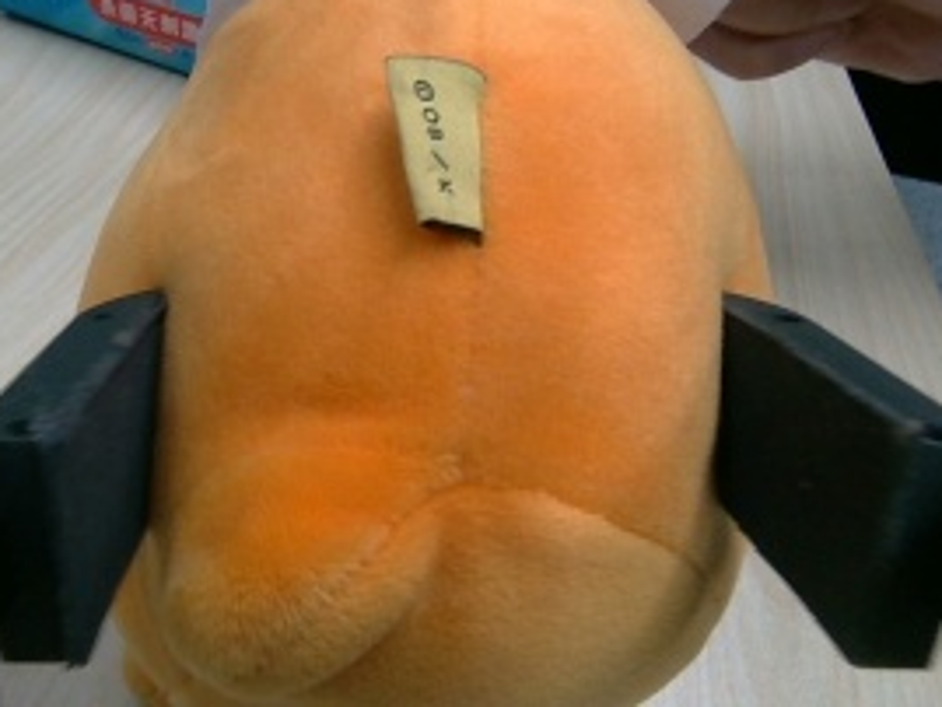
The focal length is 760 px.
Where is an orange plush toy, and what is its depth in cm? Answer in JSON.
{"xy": [432, 215], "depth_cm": 7.3}
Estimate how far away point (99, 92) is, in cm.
30.2
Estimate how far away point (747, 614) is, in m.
0.165
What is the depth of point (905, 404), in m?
0.068
